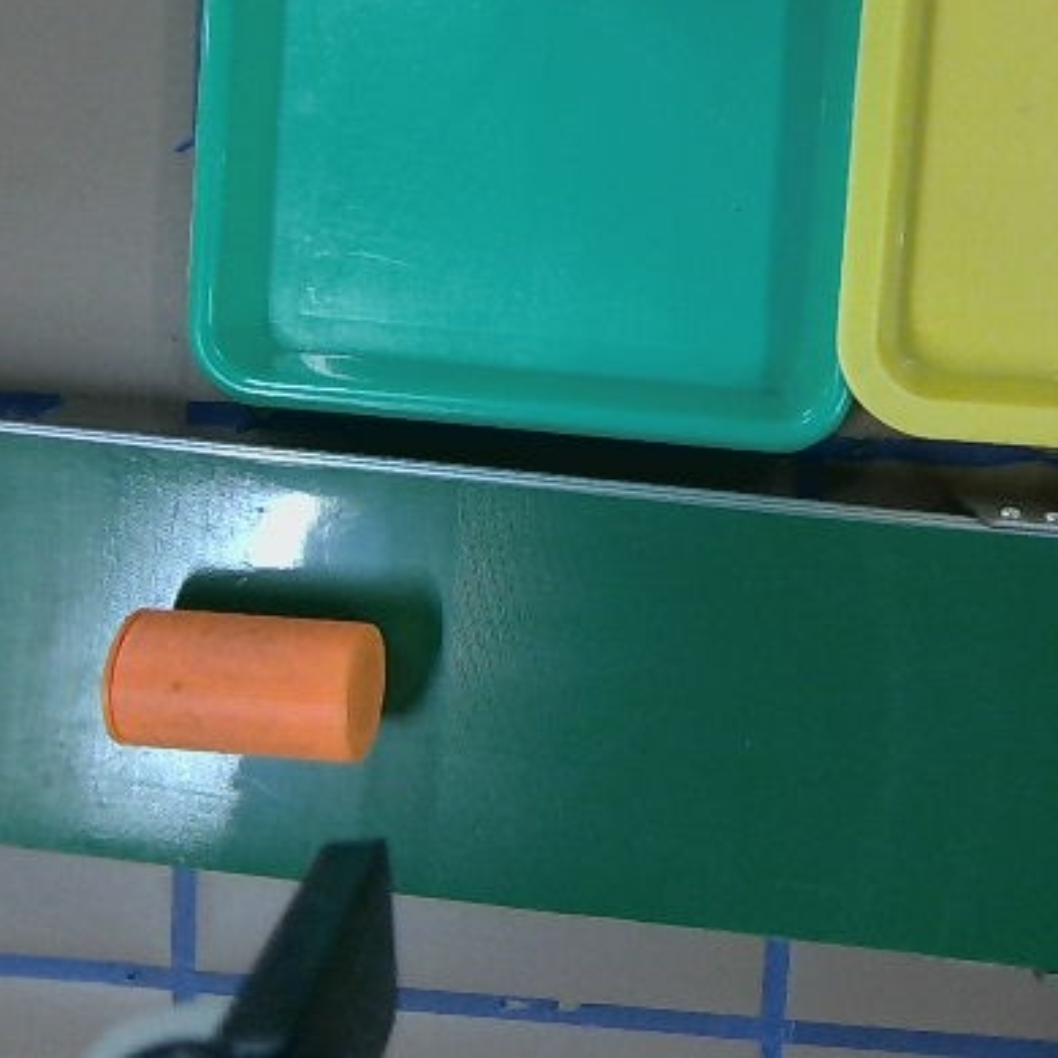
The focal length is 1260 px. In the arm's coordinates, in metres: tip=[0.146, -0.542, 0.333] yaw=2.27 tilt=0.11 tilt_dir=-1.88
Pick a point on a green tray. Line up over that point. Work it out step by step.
Green tray: pixel (533, 6)
Going straight down, the gripper lands at: (760, 566)
Error right in the picture ≈ -0.082 m
Error up in the picture ≈ 0.207 m
Picture right, in the arm's axes = (cos(yaw), sin(yaw)) = (cos(2.27), sin(2.27)) = (-0.644, 0.765)
Picture up, in the arm's axes = (-sin(yaw), cos(yaw)) = (-0.765, -0.644)
Move = error right × picture right + error up × picture up = -0.082 × (-0.644, 0.765) + 0.207 × (-0.765, -0.644) = (-0.106, -0.196) m
Goal = tip + move = (0.146, -0.542) + (-0.106, -0.196) = (0.040, -0.738) m
Length of the move = √((-0.106)² + (-0.196)²) = 0.223 m
Lined up before the move (within 0.02 m)? 0.223 ≥ 0.02, so no
